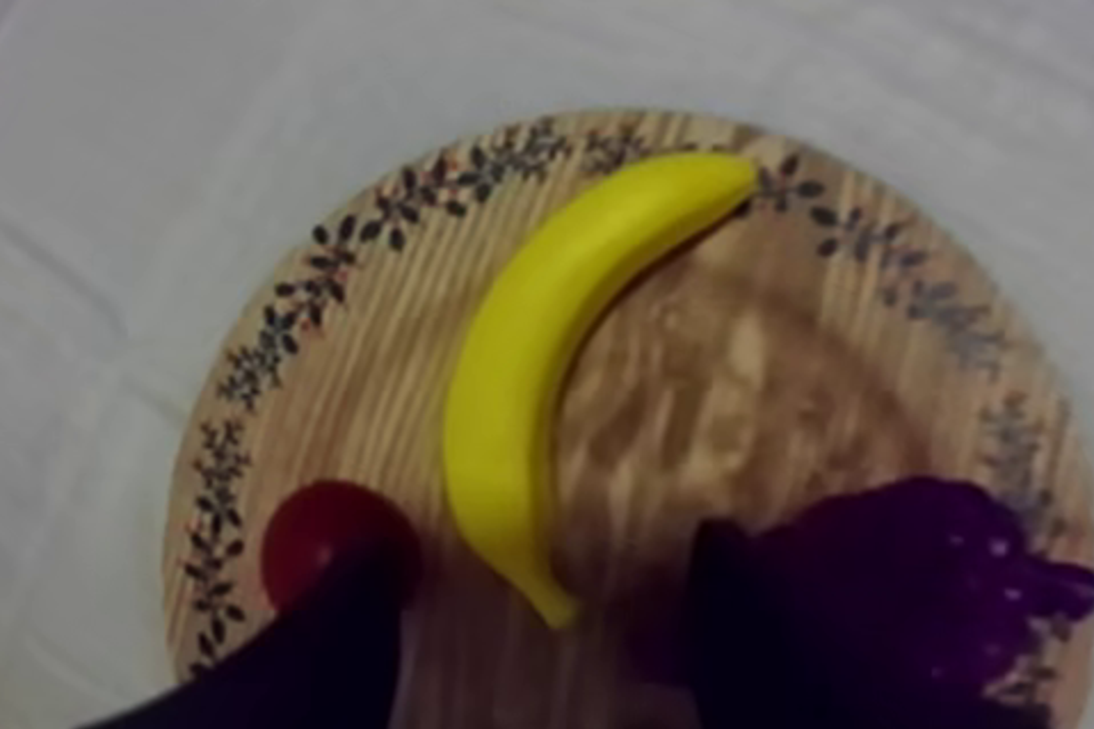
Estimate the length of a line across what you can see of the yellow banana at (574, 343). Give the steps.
Real span ≈ 14.0 cm
Endpoints: (484, 559), (652, 159)
Span in pixels = √((652 − 484)² + (559 − 159)²) = 434 px
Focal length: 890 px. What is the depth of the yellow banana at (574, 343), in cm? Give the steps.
Distance from the camera = focal length × real span ÷ span in pixels = 890 × 14.0 ÷ 434 = 28.7 cm
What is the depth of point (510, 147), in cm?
31.8
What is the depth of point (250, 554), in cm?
31.1
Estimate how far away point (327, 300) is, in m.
0.320
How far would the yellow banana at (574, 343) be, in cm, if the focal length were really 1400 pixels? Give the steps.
Distance from the camera = focal length × real span ÷ span in pixels = 1400 × 14.0 ÷ 434 = 45.2 cm
